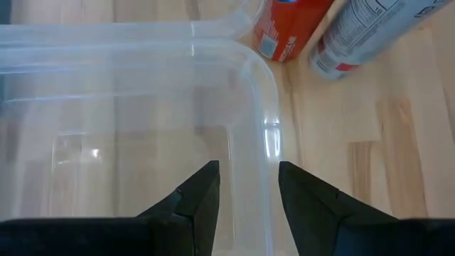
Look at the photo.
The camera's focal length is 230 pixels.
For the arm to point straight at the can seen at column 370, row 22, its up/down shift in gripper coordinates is 0.07 m up.
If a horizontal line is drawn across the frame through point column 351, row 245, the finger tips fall above it.
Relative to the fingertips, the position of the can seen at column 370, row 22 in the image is higher.
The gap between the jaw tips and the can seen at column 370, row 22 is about 0.16 m.
